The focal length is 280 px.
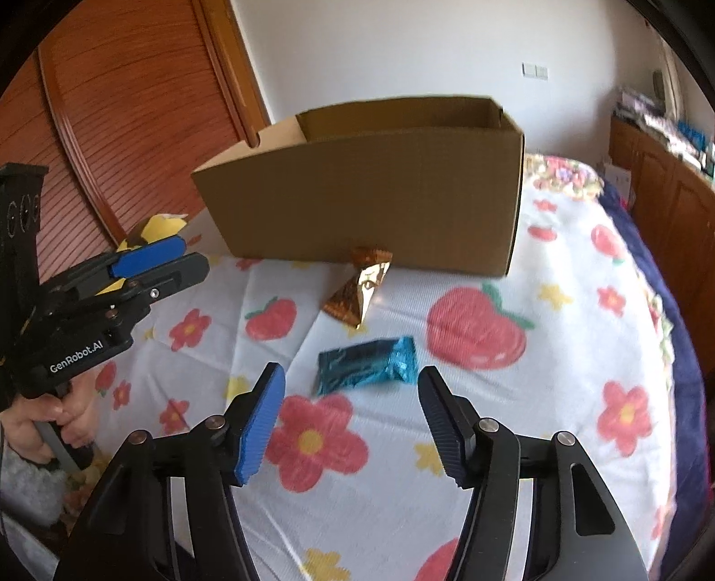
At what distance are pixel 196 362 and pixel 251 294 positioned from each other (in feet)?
0.274

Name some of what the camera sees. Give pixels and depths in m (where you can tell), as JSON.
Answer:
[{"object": "crumpled gold-brown snack packet", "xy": [359, 291], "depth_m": 0.208}, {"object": "yellow plush toy", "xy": [155, 229], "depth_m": 0.551}, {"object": "open-topped cardboard box", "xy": [359, 200], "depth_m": 0.197}, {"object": "wooden slatted door", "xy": [109, 109]}, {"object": "teal foil snack packet", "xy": [366, 365], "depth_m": 0.167}, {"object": "flowered bedsheet", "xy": [518, 404], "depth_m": 0.133}]

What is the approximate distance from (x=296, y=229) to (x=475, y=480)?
22.8cm

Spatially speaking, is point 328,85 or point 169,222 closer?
point 169,222

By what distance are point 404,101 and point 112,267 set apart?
0.370m

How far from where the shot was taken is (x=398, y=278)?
227 millimetres

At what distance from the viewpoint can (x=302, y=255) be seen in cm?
26.6

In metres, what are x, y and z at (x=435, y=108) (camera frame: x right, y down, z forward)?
(0.103, -0.237, 0.299)

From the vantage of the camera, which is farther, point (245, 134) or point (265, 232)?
point (245, 134)

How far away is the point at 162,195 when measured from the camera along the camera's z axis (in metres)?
0.688

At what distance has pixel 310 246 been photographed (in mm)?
253

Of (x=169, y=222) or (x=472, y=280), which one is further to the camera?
(x=169, y=222)

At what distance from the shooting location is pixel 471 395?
14.5 cm

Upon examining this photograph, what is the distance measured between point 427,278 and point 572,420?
0.154 meters

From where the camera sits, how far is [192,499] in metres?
0.041

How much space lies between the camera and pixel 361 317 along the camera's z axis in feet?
0.662

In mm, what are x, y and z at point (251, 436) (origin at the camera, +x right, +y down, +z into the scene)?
(-32, 44, 72)

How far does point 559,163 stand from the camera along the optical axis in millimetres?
805
